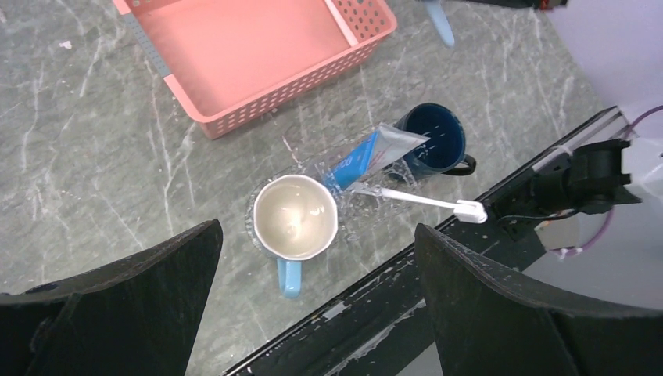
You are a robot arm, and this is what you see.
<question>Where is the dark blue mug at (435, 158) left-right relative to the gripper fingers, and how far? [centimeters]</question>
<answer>right by 15.1 cm</answer>
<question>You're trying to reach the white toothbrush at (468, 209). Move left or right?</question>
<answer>right</answer>
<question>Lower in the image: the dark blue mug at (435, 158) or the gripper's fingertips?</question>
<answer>the gripper's fingertips</answer>
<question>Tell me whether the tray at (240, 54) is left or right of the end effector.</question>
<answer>left</answer>
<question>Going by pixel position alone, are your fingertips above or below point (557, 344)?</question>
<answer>above</answer>
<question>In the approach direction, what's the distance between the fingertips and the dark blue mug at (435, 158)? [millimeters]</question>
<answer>254 mm</answer>
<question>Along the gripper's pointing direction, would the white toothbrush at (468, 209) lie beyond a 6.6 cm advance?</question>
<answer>yes</answer>
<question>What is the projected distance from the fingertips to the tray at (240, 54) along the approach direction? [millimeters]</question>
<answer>355 mm</answer>
